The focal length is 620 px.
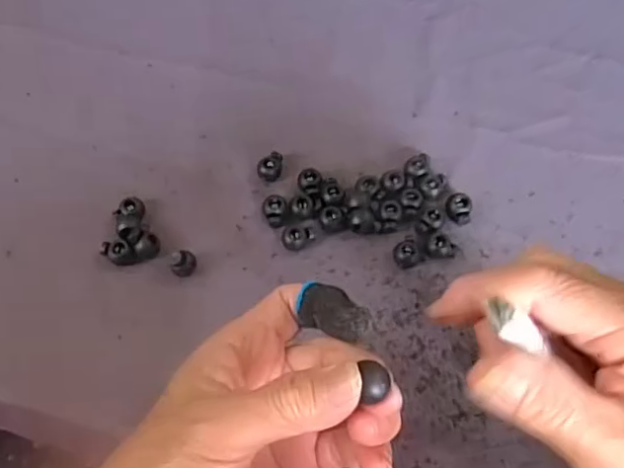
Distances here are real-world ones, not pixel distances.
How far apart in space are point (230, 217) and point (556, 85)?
0.836 ft

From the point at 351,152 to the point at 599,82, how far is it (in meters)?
0.19

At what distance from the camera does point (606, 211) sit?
404 mm

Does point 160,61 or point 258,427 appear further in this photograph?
point 160,61

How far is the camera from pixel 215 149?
16.22 inches

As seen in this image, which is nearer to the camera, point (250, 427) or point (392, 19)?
point (250, 427)

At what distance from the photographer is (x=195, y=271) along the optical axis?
1.188 feet

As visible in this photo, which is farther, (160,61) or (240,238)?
(160,61)

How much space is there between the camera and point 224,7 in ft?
1.57

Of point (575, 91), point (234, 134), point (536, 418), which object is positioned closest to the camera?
point (536, 418)

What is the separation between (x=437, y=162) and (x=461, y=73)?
8.5 cm

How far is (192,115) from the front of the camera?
423 millimetres

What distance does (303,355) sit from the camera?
258mm

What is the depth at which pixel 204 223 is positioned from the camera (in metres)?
0.38

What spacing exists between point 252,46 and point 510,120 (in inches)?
7.43

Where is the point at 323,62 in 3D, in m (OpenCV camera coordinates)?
(0.007, -0.122, 0.453)

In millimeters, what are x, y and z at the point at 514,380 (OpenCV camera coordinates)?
(64, 46, 198)

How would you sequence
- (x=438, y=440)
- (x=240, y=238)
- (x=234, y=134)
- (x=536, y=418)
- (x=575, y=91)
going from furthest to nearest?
(x=575, y=91) → (x=234, y=134) → (x=240, y=238) → (x=438, y=440) → (x=536, y=418)

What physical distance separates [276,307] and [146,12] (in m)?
0.31

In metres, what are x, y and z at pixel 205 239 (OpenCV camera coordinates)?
(-0.065, 0.003, 0.376)

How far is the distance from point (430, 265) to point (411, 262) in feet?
0.05

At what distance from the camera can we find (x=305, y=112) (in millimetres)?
432

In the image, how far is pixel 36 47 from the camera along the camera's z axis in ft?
1.47
